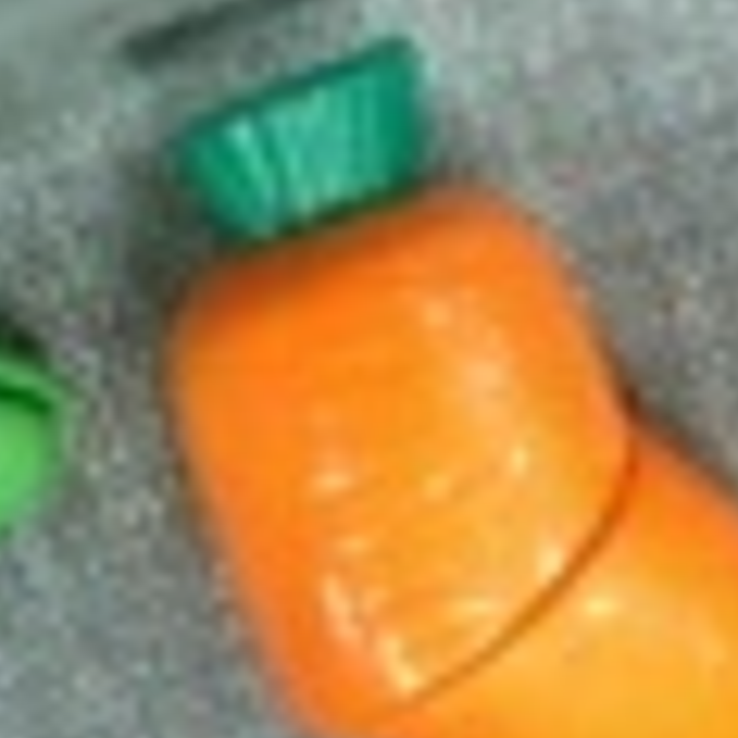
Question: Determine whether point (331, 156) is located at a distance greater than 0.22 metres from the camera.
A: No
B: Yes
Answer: A: No

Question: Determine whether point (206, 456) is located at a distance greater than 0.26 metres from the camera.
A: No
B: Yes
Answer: A: No

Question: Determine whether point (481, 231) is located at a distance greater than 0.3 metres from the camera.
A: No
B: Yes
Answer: A: No

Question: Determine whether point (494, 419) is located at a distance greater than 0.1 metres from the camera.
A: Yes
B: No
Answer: A: Yes

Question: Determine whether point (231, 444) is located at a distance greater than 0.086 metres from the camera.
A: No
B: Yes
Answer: B: Yes

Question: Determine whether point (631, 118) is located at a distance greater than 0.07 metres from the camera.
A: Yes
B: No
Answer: A: Yes

